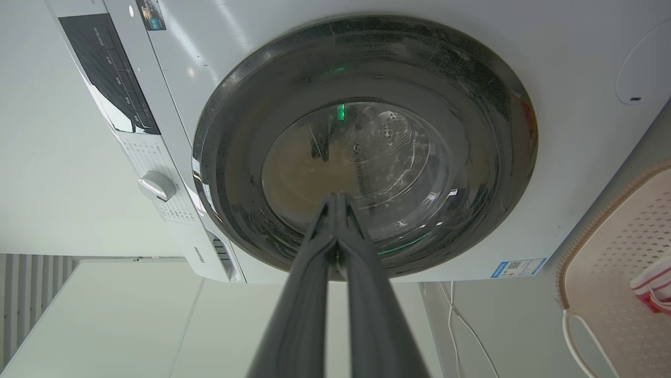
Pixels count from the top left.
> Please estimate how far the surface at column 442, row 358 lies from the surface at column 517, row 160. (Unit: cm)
123.7 cm
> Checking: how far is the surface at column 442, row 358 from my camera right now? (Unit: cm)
120.8 cm
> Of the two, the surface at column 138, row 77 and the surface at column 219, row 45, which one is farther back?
The surface at column 138, row 77
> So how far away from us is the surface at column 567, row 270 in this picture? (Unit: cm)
40.6 cm
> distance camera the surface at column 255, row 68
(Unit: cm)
29.5 cm
